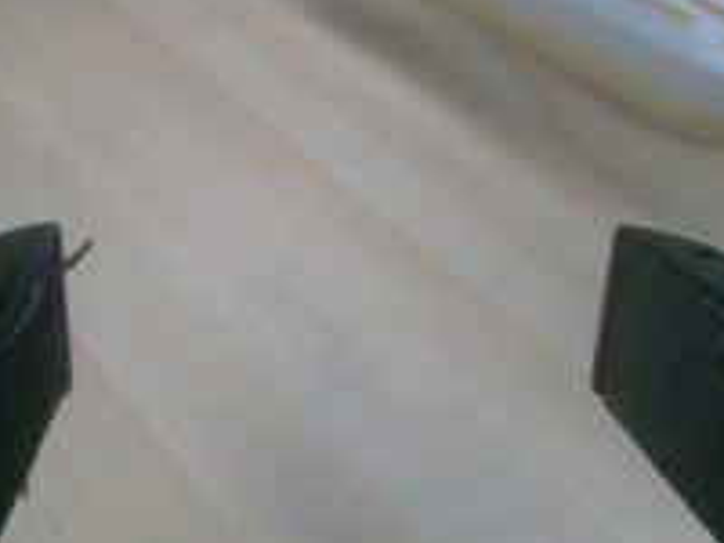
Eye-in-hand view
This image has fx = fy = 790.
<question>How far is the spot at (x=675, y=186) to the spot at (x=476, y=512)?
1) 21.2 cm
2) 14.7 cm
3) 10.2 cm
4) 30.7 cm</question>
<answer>3</answer>
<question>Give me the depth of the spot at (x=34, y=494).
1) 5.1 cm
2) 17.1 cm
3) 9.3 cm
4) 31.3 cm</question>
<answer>2</answer>
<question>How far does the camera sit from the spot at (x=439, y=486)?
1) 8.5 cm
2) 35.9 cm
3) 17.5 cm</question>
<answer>3</answer>
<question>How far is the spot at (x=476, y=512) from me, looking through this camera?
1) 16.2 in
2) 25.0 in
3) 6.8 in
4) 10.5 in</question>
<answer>3</answer>
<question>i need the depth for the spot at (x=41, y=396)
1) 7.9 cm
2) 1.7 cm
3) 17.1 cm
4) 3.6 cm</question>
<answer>1</answer>
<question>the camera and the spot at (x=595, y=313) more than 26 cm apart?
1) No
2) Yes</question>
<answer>1</answer>
